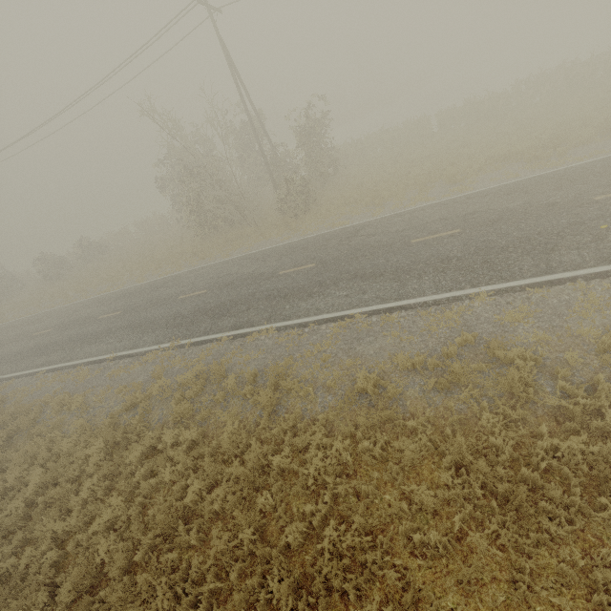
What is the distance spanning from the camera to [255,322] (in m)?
11.7

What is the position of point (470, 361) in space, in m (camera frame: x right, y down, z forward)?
(3.97, 1.35, 7.37)

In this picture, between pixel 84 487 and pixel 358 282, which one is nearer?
pixel 84 487

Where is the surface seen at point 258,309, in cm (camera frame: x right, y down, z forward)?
(-190, 17, 1231)

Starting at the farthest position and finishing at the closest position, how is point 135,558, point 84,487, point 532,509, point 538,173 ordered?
point 538,173
point 84,487
point 135,558
point 532,509

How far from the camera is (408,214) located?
14422mm

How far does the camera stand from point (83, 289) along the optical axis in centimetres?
2445

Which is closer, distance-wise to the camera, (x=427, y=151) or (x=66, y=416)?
(x=66, y=416)

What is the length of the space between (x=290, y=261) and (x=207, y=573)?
11.6 metres

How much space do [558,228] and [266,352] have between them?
33.3 feet

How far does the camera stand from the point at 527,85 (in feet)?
76.1

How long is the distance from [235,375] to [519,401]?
761cm

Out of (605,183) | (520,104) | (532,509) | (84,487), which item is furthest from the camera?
(520,104)

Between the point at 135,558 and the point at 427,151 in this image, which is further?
the point at 427,151

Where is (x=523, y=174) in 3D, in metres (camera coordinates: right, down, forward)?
(9.97, -6.00, 13.97)

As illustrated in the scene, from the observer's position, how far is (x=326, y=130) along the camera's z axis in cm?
2258

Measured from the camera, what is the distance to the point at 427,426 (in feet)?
21.6

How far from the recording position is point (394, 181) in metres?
18.6

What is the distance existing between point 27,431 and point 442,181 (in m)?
22.1

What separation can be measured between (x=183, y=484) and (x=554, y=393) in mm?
8485

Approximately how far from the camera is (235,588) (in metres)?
5.32

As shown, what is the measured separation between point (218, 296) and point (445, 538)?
12267mm
